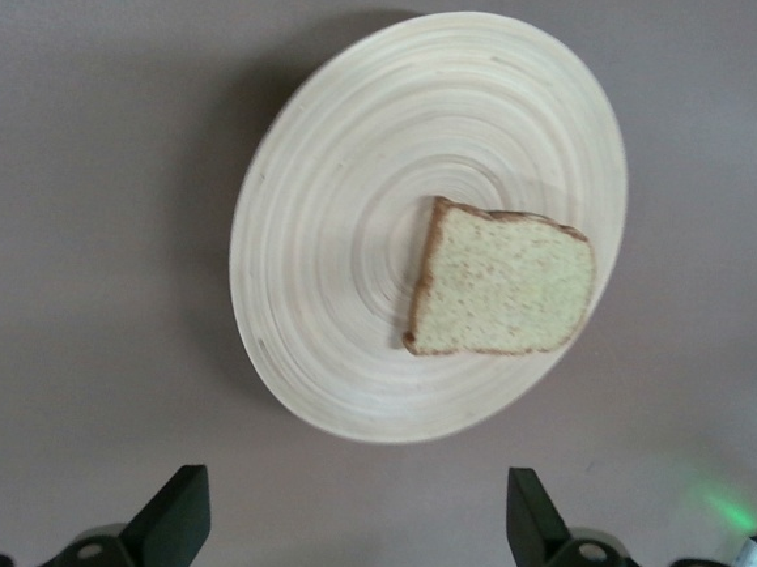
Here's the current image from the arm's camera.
Seen from the wrist camera, the plate seen at [468, 107] is offset from the fingertips by 62 millimetres right.
The horizontal offset in the image from the tool tip to the bread seen at [506, 281] is 100 millimetres right.
In the wrist camera image, the vertical offset of the plate seen at [468, 107] from the gripper's pointing line is 178 millimetres up.
For the arm to point straight at the bread seen at [506, 281], its up/down shift in the gripper's own frame is 61 millimetres up.
The along-axis distance from the fingertips to the plate seen at [468, 107] works out to 188 millimetres.
